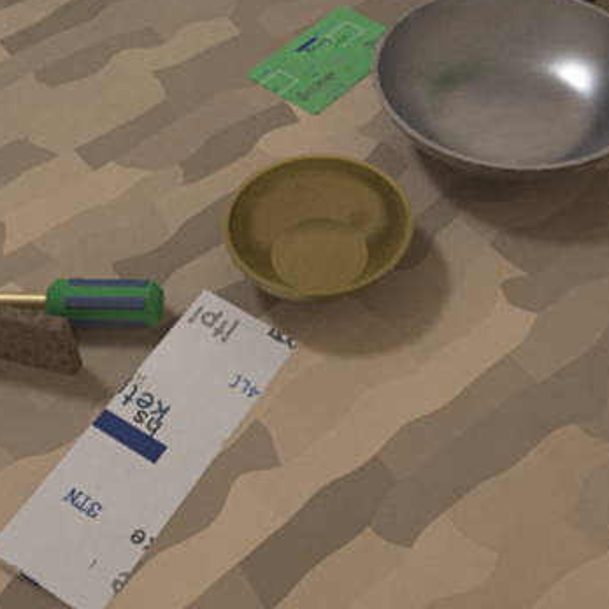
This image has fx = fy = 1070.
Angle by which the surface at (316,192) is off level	46 degrees
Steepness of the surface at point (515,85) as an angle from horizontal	0 degrees
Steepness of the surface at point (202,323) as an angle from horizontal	9 degrees
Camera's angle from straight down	38 degrees
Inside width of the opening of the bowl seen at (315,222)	8.3 centimeters
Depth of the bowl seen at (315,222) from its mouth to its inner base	2.4 centimeters
